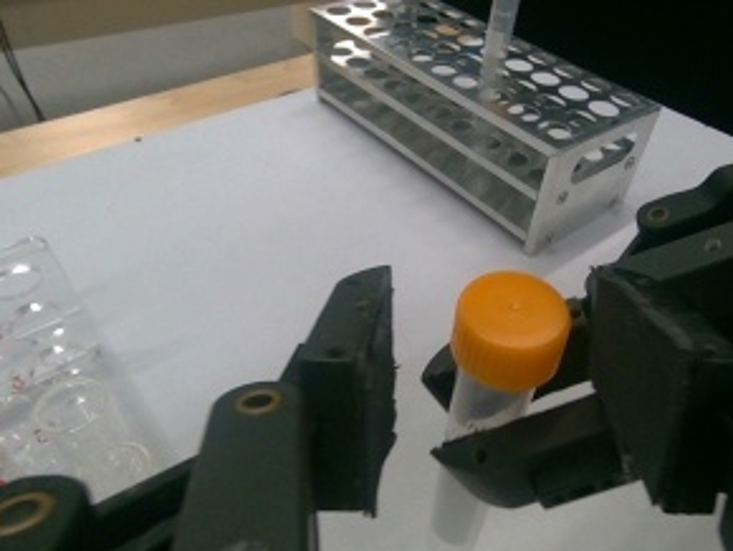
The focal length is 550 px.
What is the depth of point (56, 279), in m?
0.201
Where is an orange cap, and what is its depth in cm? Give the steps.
Pixel: (514, 319)
Endpoints: (455, 312), (563, 348)
Size in the image = √((563 - 455)² + (348 - 312)²) = 114 px
Actual size ≈ 2.0 cm
Depth = focal length · actual size / size in the image = 550 · 2.0 / 114 = 9.6 cm
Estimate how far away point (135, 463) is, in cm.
15.8
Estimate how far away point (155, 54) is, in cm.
200.9
